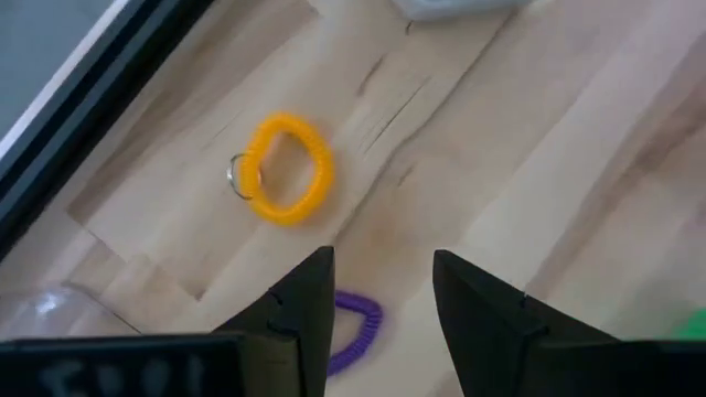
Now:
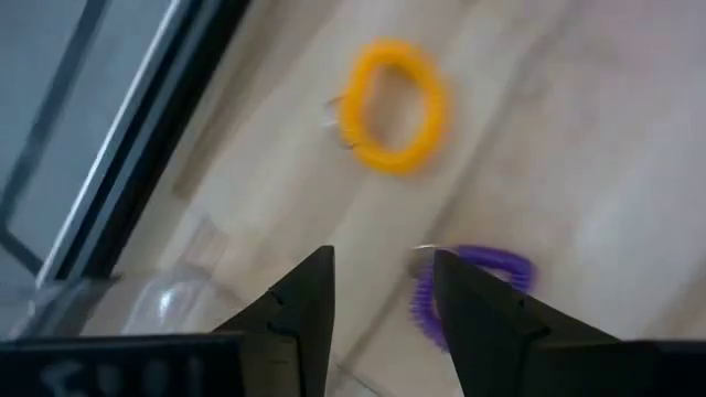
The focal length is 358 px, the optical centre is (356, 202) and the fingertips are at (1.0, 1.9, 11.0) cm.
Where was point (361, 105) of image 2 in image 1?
[259, 163]
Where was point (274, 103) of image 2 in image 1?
[181, 148]
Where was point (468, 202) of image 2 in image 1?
[340, 254]
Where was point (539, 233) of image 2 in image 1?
[394, 282]
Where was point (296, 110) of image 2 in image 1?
[201, 158]
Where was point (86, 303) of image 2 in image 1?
out of view
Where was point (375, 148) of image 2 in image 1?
[268, 201]
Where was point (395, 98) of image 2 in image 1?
[289, 161]
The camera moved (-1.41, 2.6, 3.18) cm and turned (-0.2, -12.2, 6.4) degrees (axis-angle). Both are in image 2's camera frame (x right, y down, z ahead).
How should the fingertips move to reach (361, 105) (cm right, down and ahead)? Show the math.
Match in image 1: (259, 163)
Lens distortion: small
With the camera's turn undone = (259, 163) rotated by (0.2, 12.2, -6.4) degrees = (334, 170)
Parallax in y = 170 - 105 = 65 px
Pixels from centre = 170 - 202 = -32 px
Depth = (focal length * move down - pixels from centre * move ahead) / parallax = (358 * 2.6 - (-32) * 3.18) / 65 = (930.8 - (-101.76)) / 65 = 1032.56 / 65 = 15.9 cm
Right of the camera = (x - centre x) * depth / focal length = (361 - 356) * 15.9 / 358 = 0.2 cm
Down from the camera = (y - centre y) * depth / focal length = (105 - 202) * 15.9 / 358 = -4.3 cm
Offset = (right, down, depth) - fingertips = (0.2, -4.3, 15.9) - (1.0, 1.9, 11.0) = (-0.8, -6.2, 4.9) cm
Between the fingers? no
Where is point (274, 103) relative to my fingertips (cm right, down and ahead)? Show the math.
Match in image 1: (181, 148)
Lens distortion: small
With the camera's turn undone = (181, 148) rotated by (0.2, 12.2, -6.4) degrees = (263, 165)
Parallax in y = 165 - 103 = 62 px
Pixels from centre = 165 - 202 = -37 px
Depth = (focal length * move down - pixels from centre * move ahead) / parallax = (358 * 2.6 - (-37) * 3.18) / 62 = (930.8 - (-117.66)) / 62 = 1048.46 / 62 = 16.9 cm
Right of the camera = (x - centre x) * depth / focal length = (274 - 356) * 16.9 / 358 = -3.9 cm
Down from the camera = (y - centre y) * depth / focal length = (103 - 202) * 16.9 / 358 = -4.7 cm
Offset = (right, down, depth) - fingertips = (-3.9, -4.7, 16.9) - (1.0, 1.9, 11.0) = (-4.9, -6.6, 5.9) cm
Between the fingers? no
